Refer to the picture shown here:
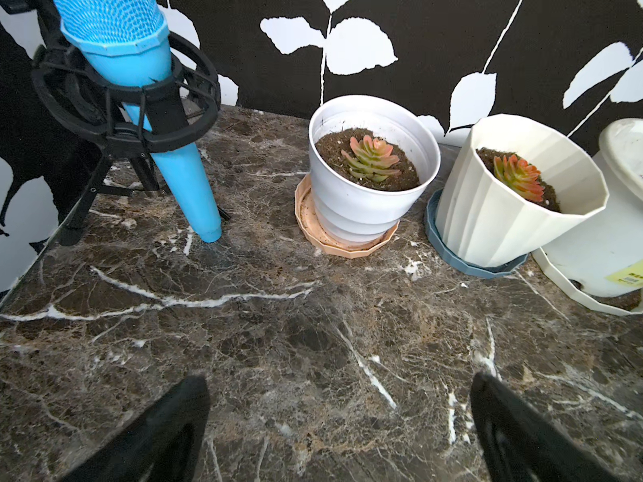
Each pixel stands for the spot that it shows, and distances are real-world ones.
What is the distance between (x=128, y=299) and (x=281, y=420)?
18.3cm

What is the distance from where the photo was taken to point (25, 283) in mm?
277

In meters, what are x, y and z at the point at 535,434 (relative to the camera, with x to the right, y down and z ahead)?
(0.052, 0.044, 0.064)

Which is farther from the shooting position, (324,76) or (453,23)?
(324,76)

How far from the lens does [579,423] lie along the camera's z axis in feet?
0.806

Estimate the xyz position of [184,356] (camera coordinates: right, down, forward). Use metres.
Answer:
(-0.122, 0.096, 0.254)

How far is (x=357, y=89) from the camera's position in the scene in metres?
0.432

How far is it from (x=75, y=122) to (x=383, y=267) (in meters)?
0.279

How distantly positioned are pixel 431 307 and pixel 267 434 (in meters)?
0.197

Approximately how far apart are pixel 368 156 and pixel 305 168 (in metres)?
0.142

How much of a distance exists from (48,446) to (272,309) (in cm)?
18.2

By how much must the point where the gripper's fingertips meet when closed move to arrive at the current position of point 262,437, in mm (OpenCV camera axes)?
(-53, 101, 131)

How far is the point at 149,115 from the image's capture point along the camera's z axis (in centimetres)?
17.4

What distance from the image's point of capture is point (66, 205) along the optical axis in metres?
0.351

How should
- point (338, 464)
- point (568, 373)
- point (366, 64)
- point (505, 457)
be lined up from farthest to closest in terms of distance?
point (366, 64) → point (568, 373) → point (338, 464) → point (505, 457)

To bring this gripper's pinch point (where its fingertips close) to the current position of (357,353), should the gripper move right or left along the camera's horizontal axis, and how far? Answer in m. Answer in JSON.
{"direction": "right", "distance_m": 0.030}

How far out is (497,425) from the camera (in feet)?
0.259

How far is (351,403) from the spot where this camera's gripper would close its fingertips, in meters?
0.172

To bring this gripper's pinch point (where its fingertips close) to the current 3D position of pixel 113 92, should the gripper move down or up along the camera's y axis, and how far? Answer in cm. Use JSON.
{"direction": "up", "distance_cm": 12.6}

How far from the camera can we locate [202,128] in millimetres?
174

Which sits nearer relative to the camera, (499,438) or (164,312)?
(499,438)

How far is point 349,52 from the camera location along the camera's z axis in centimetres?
39.3

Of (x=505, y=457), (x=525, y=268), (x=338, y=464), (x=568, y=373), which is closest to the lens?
(x=505, y=457)

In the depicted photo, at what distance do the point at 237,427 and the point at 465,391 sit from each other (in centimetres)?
20.8

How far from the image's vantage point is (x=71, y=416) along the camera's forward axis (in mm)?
227

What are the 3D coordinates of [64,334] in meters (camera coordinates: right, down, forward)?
(-0.226, 0.077, 0.256)

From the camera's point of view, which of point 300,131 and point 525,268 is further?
point 300,131
